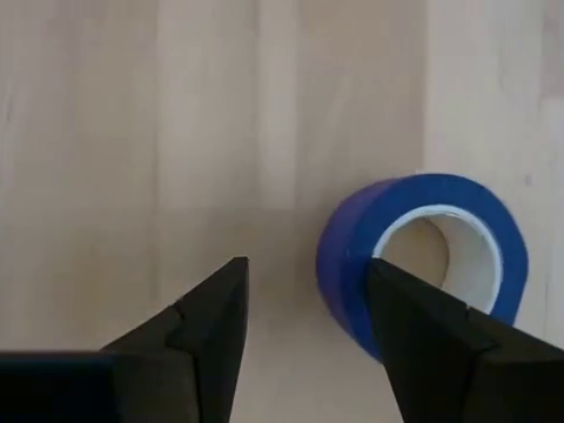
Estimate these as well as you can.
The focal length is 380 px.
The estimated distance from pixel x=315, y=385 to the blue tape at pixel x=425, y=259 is 58 millimeters.
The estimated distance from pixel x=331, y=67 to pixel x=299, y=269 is 68 millimeters.
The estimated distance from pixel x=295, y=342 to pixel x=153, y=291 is 49 millimeters.
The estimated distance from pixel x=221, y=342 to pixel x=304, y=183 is 66 millimeters.
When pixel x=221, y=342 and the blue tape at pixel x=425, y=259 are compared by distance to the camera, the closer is pixel x=221, y=342.
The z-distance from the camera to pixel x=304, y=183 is 126 millimeters.
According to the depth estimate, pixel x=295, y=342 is 126 millimeters from the camera.
